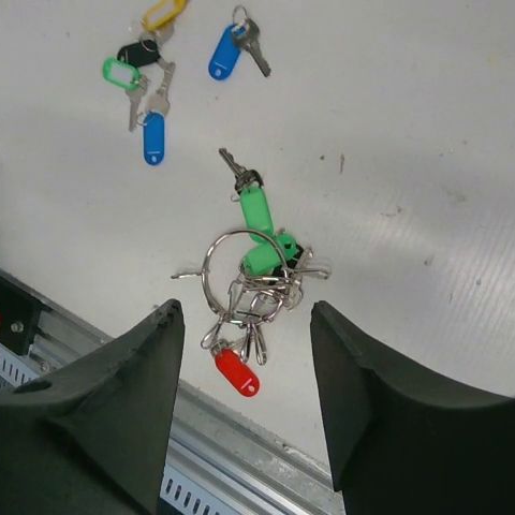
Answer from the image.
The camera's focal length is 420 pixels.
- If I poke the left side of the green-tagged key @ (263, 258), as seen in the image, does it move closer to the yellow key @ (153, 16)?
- no
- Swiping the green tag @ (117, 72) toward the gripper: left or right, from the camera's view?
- right
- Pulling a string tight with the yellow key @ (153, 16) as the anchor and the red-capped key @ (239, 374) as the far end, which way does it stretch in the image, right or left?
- right
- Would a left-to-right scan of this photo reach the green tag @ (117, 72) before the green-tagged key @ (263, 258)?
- yes
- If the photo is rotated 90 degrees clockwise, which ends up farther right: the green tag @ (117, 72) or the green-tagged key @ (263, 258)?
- the green tag
